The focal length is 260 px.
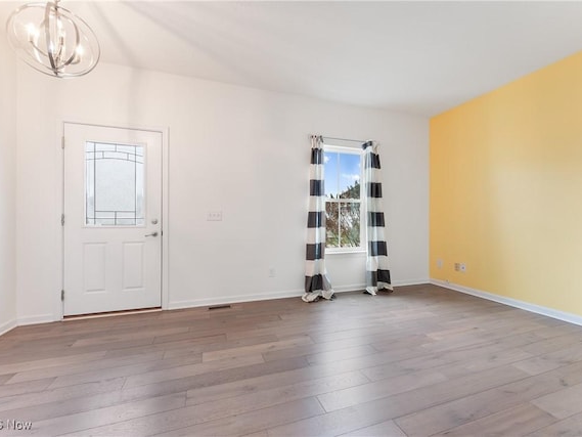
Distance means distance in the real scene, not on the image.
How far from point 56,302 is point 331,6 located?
12.7 feet

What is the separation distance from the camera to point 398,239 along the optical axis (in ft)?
13.5

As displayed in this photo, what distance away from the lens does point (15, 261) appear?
2.71 metres

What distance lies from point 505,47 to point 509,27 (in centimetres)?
33

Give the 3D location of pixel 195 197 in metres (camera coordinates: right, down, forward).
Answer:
(-1.16, -0.26, 3.23)

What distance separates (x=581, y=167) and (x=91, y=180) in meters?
5.16

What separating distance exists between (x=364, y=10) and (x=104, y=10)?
2.15 metres

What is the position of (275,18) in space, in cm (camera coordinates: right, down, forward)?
(-12, -173, 223)

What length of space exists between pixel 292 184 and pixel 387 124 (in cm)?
190

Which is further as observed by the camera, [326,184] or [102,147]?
[326,184]

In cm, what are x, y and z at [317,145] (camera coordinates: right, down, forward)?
(38, -101, 356)

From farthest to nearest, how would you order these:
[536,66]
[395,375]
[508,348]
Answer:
[536,66], [508,348], [395,375]

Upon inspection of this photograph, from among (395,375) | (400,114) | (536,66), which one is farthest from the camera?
(400,114)

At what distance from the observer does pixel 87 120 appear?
289 cm

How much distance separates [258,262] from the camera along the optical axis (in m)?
3.45

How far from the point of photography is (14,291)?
2697 mm

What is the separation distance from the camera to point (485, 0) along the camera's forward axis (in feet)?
6.35

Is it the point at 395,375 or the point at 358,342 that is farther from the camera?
the point at 358,342

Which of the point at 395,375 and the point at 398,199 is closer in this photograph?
the point at 395,375

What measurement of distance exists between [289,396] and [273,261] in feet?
6.65

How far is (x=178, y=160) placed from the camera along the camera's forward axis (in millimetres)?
3172

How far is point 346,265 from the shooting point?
12.7 feet

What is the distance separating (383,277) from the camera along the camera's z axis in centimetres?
381
